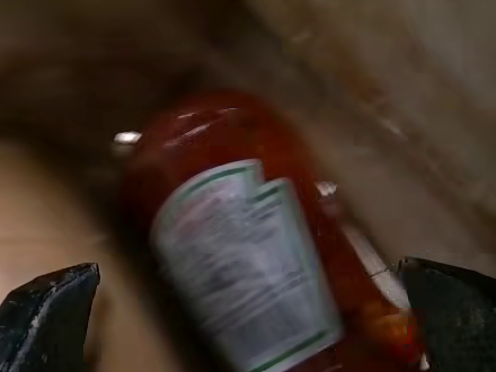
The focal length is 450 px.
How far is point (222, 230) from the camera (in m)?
0.12
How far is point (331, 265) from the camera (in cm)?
11.5
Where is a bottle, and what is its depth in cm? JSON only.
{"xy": [230, 202], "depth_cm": 11.8}
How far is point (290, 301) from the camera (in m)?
0.11
